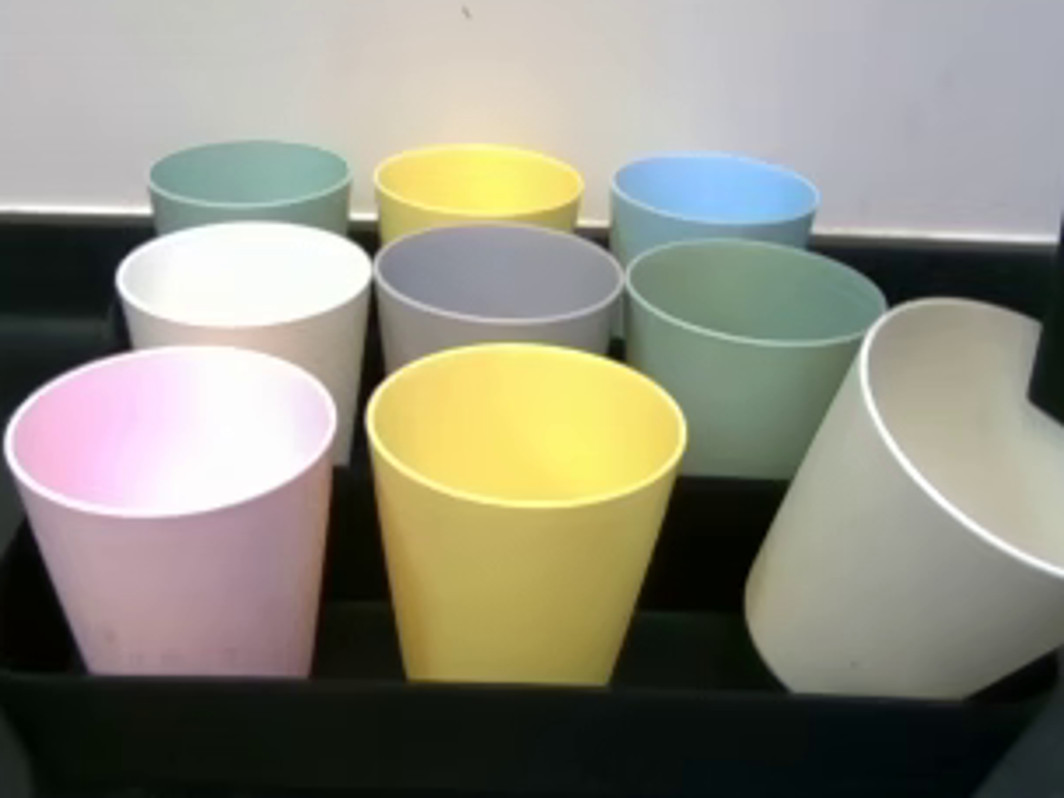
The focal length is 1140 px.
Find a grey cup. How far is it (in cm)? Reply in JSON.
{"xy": [502, 292], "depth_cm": 38.0}
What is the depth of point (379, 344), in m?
0.380
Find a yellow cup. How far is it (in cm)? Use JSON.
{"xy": [523, 512], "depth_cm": 23.8}
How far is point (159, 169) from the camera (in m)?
0.431
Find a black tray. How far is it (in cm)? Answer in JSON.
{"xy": [495, 733], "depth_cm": 26.6}
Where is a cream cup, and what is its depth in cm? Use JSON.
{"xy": [967, 547], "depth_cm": 22.5}
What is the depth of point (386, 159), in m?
0.468
